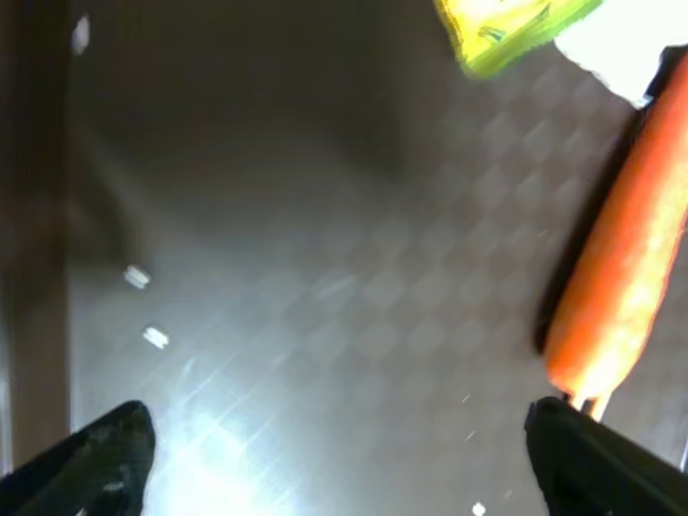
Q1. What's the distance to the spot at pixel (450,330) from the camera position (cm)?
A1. 16.6

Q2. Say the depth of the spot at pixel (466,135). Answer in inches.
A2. 6.0

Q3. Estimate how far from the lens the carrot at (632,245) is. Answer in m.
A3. 0.161

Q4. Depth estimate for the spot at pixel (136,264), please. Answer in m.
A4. 0.125

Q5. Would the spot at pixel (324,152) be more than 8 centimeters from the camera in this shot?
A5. yes

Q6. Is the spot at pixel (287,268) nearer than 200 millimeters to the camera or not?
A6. yes

